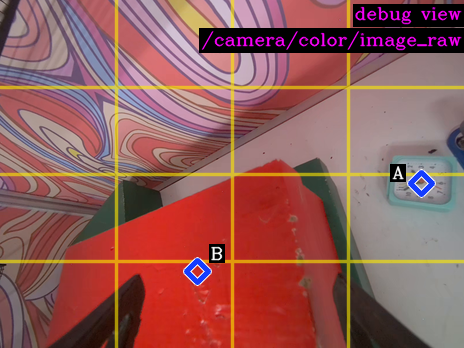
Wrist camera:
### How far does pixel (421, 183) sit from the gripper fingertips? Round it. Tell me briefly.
27 cm, roughly.

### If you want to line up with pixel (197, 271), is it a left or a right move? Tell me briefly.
Left for pixel (197, 271).

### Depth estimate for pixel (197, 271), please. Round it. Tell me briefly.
Around 13 cm.

